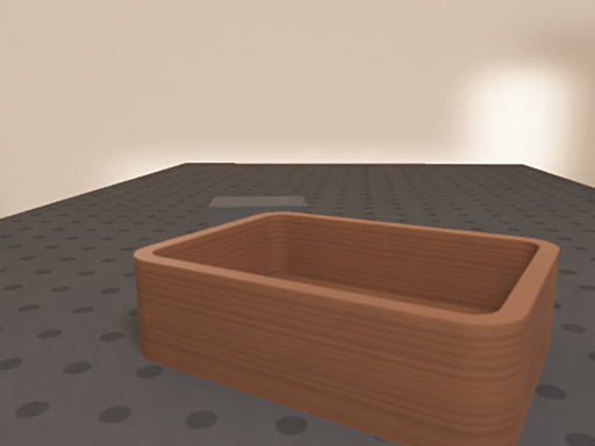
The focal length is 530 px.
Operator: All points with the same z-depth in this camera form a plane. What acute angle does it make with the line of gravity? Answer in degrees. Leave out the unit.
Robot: 12
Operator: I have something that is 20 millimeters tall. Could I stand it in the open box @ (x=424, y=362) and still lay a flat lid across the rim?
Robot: yes
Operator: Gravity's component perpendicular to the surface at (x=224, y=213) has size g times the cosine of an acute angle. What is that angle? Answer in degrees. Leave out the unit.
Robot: 88
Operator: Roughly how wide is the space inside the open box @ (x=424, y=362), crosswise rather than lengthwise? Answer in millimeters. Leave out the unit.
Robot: 99
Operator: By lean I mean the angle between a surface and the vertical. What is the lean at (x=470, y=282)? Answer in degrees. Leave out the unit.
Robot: 0
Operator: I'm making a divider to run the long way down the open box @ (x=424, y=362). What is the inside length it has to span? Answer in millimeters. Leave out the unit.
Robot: 139
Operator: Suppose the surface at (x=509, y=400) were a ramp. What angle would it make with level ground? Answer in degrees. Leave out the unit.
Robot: 90
